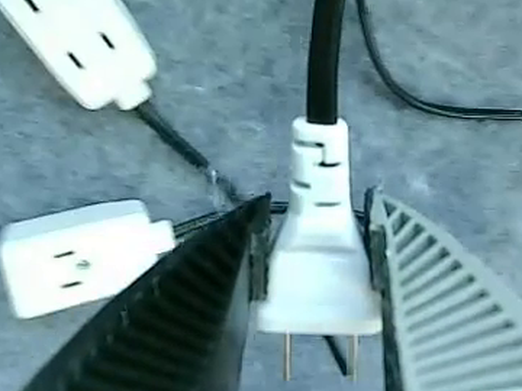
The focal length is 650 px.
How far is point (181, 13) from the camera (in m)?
0.230
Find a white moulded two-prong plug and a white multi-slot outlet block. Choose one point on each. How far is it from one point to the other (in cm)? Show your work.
White moulded two-prong plug: pixel (319, 271), depth ≈ 12.3 cm
White multi-slot outlet block: pixel (77, 22), depth ≈ 20.6 cm
Gap across the image ≈ 9.7 cm
Depth gap = 20.6 − 12.3 = 8.3 cm
Distance = √(gap across the image² + depth gap²) = √(9.7² + 8.3²) = 12.8 cm
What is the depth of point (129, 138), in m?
0.238
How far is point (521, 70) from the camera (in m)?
0.261
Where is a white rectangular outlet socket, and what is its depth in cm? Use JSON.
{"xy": [77, 255], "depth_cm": 23.0}
